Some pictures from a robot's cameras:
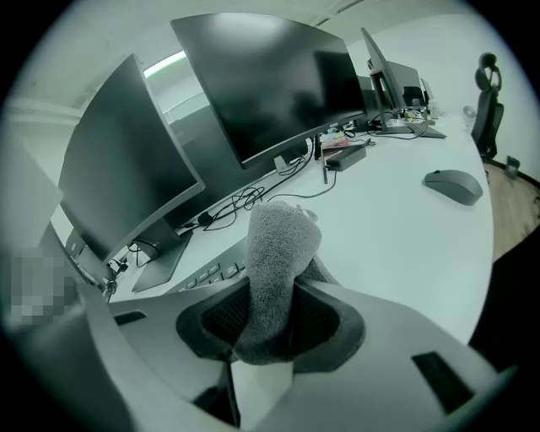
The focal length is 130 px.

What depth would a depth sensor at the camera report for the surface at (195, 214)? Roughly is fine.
49 cm

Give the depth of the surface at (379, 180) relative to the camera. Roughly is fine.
20 cm

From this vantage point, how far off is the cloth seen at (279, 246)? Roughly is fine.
10 cm

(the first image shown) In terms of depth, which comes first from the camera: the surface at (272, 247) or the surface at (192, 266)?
the surface at (272, 247)

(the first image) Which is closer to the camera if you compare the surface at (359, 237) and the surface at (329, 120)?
the surface at (359, 237)

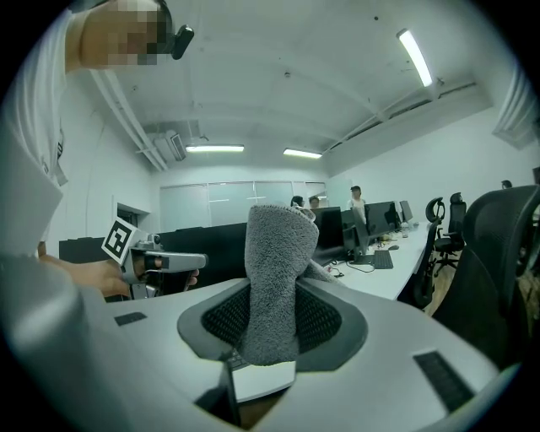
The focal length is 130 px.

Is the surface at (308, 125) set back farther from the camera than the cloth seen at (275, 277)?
yes

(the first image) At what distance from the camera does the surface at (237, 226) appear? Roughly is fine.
28 cm

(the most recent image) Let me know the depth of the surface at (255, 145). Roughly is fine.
339 cm

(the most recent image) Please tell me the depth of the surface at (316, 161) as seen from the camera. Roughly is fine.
421 cm

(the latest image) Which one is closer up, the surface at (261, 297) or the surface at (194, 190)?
the surface at (261, 297)

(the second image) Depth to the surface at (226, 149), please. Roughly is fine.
239 cm

